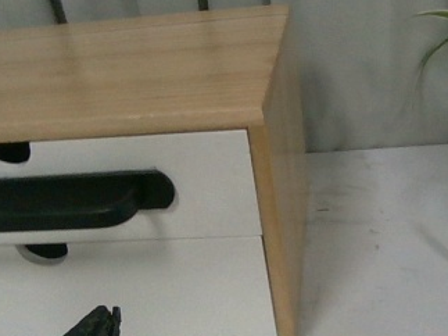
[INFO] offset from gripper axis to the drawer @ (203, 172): Left by 2 in; down by 4 in.
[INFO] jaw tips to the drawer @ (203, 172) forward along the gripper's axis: 9 in.
